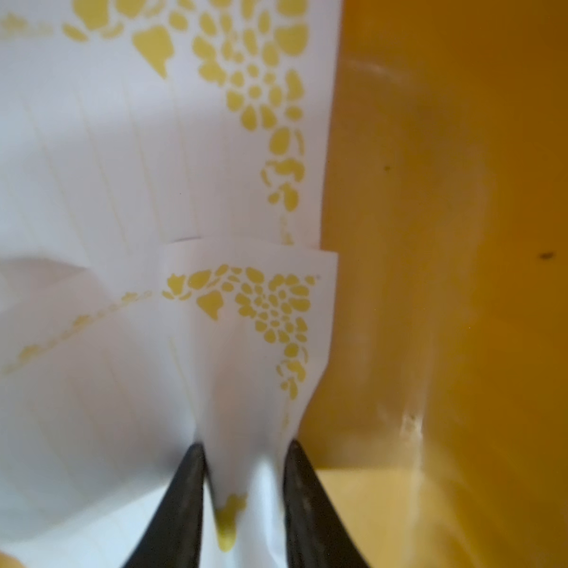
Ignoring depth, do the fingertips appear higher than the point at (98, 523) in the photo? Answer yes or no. yes
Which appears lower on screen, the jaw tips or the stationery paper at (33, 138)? the jaw tips
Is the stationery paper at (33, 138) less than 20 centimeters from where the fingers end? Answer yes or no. yes
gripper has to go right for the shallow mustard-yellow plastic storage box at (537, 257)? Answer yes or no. yes
